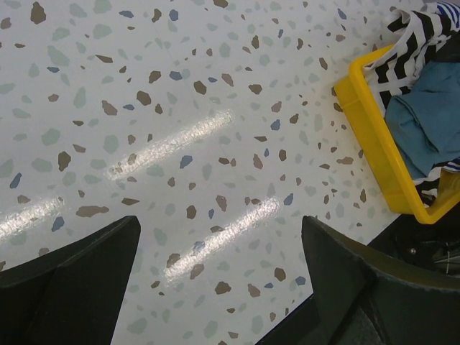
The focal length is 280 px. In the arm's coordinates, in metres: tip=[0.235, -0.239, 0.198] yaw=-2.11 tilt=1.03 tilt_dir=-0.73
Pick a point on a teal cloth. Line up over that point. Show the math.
Teal cloth: at (422, 118)
Where the gripper would land: (173, 220)
Offset right in the image ≈ 0.347 m
Offset up in the image ≈ 0.149 m
Image right, in the arm's axes = (cos(yaw), sin(yaw)) = (cos(-2.11), sin(-2.11)) = (-0.513, -0.858)
Image up, in the arm's axes = (-sin(yaw), cos(yaw)) = (0.858, -0.513)
Move = offset right · image right + offset up · image up = 0.347 · (-0.513, -0.858) + 0.149 · (0.858, -0.513) = (-0.050, -0.374) m
Goal = tip + move = (0.235, -0.239) + (-0.050, -0.374) = (0.185, -0.613) m
Distance to move = √((-0.050)² + (-0.374)²) = 0.377 m
Already lined up (within 0.02 m)? 0.377 ≥ 0.02, so no
